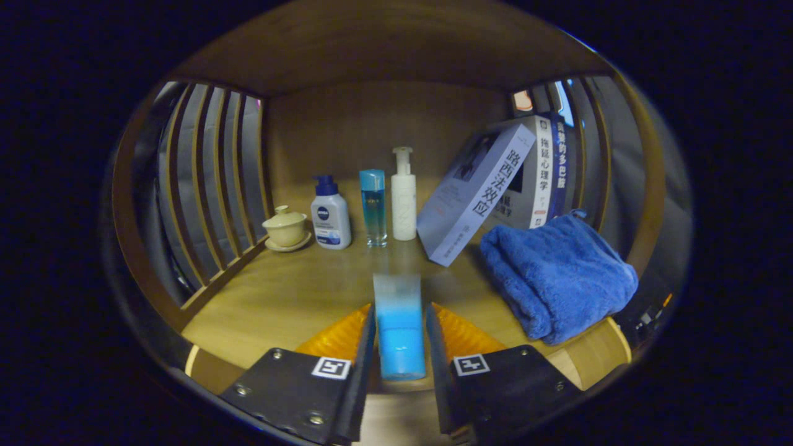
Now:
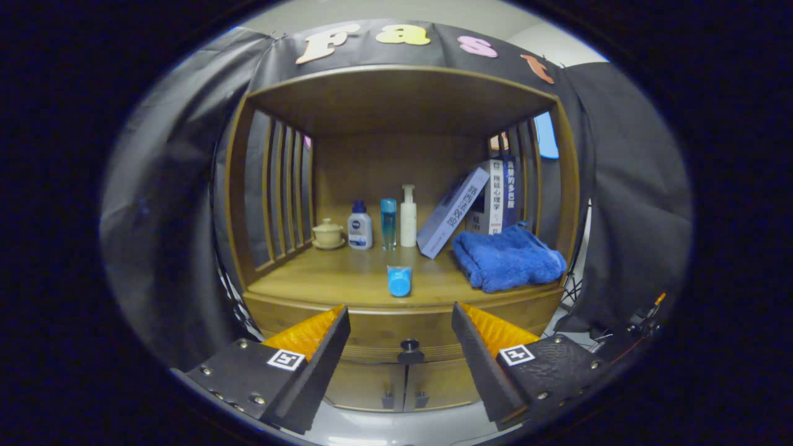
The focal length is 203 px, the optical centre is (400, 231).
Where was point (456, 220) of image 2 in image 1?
[488, 205]
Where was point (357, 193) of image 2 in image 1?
[327, 164]
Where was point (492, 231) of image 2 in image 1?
[535, 223]
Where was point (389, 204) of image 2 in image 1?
[374, 178]
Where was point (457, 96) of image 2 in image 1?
[488, 21]
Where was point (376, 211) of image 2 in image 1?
[355, 189]
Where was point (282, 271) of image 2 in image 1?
[219, 302]
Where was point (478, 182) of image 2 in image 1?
[521, 146]
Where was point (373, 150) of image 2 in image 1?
[349, 102]
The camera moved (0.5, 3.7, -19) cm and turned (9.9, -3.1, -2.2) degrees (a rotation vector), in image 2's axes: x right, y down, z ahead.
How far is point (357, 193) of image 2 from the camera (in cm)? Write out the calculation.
Match in image 1: (327, 164)
Lens distortion: too large to triangulate
Depth by eye: about 59.1 cm
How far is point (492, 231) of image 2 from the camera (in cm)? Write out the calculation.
Match in image 1: (535, 223)
Lens distortion: too large to triangulate
Depth by eye: about 43.4 cm
